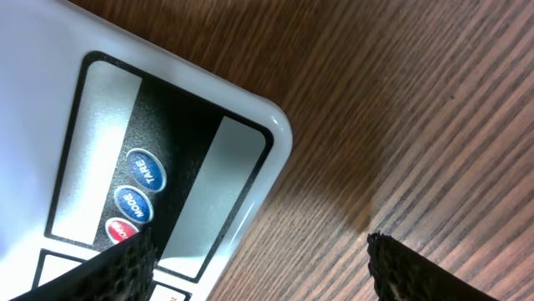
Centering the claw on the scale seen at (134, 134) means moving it 3.8 cm to the left and 4.2 cm up.
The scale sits 7.8 cm from the camera.
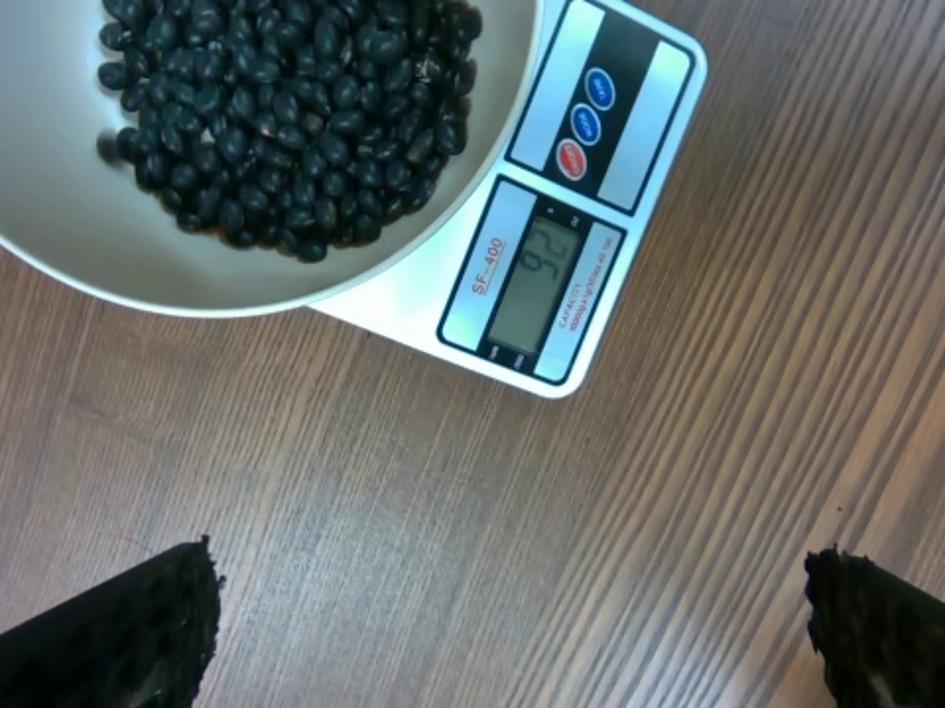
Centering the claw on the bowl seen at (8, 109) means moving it 15.1 cm to the left and 5.6 cm up.
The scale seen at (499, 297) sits 25.0 cm from the camera.
